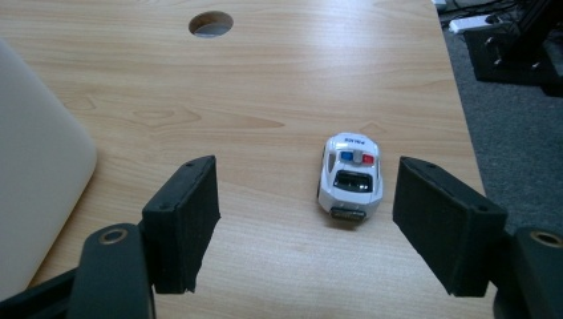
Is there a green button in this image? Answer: no
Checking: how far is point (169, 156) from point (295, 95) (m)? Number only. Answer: 0.120
